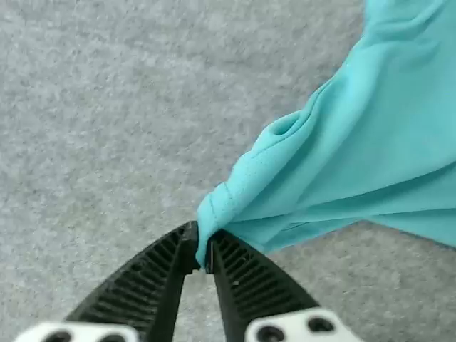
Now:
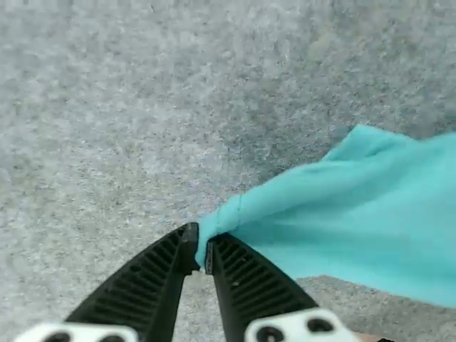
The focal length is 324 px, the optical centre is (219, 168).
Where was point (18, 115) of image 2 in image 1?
[93, 166]
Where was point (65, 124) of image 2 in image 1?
[118, 172]
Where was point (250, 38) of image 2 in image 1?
[225, 121]
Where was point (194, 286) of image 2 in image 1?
[193, 305]
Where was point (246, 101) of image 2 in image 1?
[225, 158]
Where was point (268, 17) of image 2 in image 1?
[235, 110]
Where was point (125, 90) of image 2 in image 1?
[153, 151]
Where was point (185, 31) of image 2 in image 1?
[188, 119]
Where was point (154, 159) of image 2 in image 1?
[167, 196]
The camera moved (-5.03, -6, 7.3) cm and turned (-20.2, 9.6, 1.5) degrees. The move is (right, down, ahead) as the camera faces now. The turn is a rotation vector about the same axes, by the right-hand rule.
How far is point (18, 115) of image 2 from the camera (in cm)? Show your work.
Same point in image 1: (93, 166)
Lens distortion: small
Without the rotation = (93, 166) rotated by (20.2, -9.6, -1.5) degrees = (12, 45)
Shift in y = 45 - 115 = -70 px
Pixels from centre = 45 - 168 = -123 px
Depth = (focal length * move down - pixels from centre * move ahead) / shift = (324 * (-6) - (-123) * 7.3) / (-70) = (-1944 - (-897.9)) / (-70) = -1046.1 / (-70) = 14.9 cm
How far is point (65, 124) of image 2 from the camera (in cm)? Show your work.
Same point in image 1: (118, 172)
Lens distortion: small
Without the rotation = (118, 172) rotated by (20.2, -9.6, -1.5) degrees = (44, 53)
Shift in y = 53 - 124 = -71 px
Pixels from centre = 53 - 168 = -115 px
Depth = (focal length * move down - pixels from centre * move ahead) / shift = (324 * (-6) - (-115) * 7.3) / (-71) = (-1944 - (-839.5)) / (-71) = -1104.5 / (-71) = 15.6 cm
